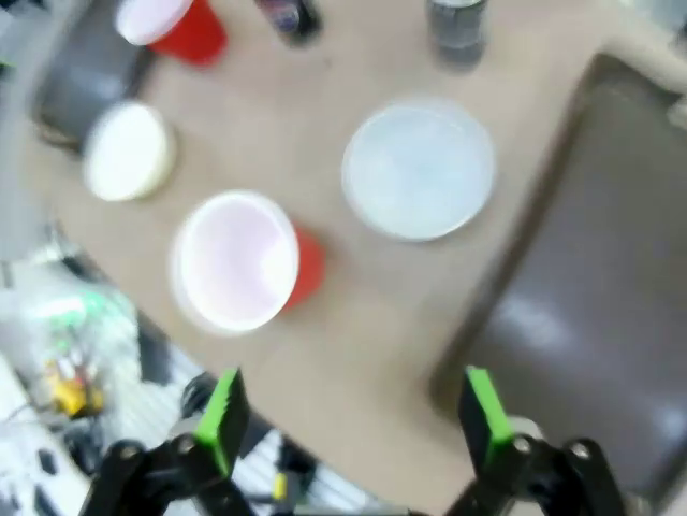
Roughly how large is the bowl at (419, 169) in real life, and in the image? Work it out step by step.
Physical span: about 11.6 cm
Edges: (419, 101), (419, 241)
Span in the image = 241 - 101 = 140 px
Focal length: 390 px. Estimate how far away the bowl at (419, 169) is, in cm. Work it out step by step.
Depth = focal length * physical span / span in the image = 390 * 11.6 / 140 = 32.3 cm
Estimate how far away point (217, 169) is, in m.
0.392
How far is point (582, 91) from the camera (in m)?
0.279
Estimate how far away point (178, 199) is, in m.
0.405
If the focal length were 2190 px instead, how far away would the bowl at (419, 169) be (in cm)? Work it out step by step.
Depth = focal length * physical span / span in the image = 2190 * 11.6 / 140 = 181.5 cm
